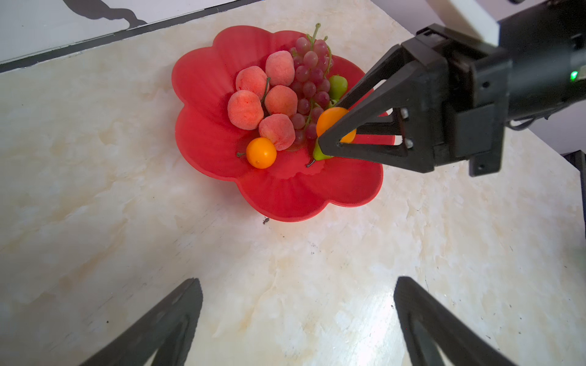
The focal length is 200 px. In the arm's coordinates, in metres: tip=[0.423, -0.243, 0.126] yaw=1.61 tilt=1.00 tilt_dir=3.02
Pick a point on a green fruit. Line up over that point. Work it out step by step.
Green fruit: at (338, 83)
Going straight down, the gripper lands at: (265, 294)
Error right in the picture ~ 0.081 m
Error up in the picture ~ 0.236 m
Picture right, in the arm's axes = (cos(yaw), sin(yaw)) = (cos(1.61), sin(1.61)) = (-0.039, 0.999)
Picture up, in the arm's axes = (-sin(yaw), cos(yaw)) = (-0.999, -0.039)
Move = error right * picture right + error up * picture up = 0.081 * (-0.039, 0.999) + 0.236 * (-0.999, -0.039) = (-0.239, 0.072) m
New position = tip + move = (0.423, -0.243) + (-0.239, 0.072) = (0.184, -0.171) m
Distance to move = sqrt((-0.239)**2 + 0.072**2) = 0.250 m
Lined up before moving (within 0.02 m)? 0.250 >= 0.02, so no
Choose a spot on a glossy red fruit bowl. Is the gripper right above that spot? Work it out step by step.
Glossy red fruit bowl: at (287, 191)
Going straight down, the gripper lands at: (265, 294)
Error right in the picture ~ 0.017 m
Error up in the picture ~ 0.091 m
Picture right, in the arm's axes = (cos(yaw), sin(yaw)) = (cos(1.61), sin(1.61)) = (-0.039, 0.999)
Picture up, in the arm's axes = (-sin(yaw), cos(yaw)) = (-0.999, -0.039)
Move = error right * picture right + error up * picture up = 0.017 * (-0.039, 0.999) + 0.091 * (-0.999, -0.039) = (-0.092, 0.013) m
New position = tip + move = (0.423, -0.243) + (-0.092, 0.013) = (0.331, -0.230) m
Distance to move = sqrt((-0.092)**2 + 0.013**2) = 0.093 m
Lined up (within 0.02 m)? 0.093 >= 0.02, so no
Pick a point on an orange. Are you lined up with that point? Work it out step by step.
Orange: at (261, 151)
Going straight down, the gripper lands at: (265, 294)
Error right in the picture ~ -0.015 m
Error up in the picture ~ 0.125 m
Picture right, in the arm's axes = (cos(yaw), sin(yaw)) = (cos(1.61), sin(1.61)) = (-0.039, 0.999)
Picture up, in the arm's axes = (-sin(yaw), cos(yaw)) = (-0.999, -0.039)
Move = error right * picture right + error up * picture up = -0.015 * (-0.039, 0.999) + 0.125 * (-0.999, -0.039) = (-0.124, -0.020) m
New position = tip + move = (0.423, -0.243) + (-0.124, -0.020) = (0.299, -0.263) m
Distance to move = sqrt((-0.124)**2 + (-0.020)**2) = 0.126 m
Lined up (within 0.02 m)? 0.126 >= 0.02, so no
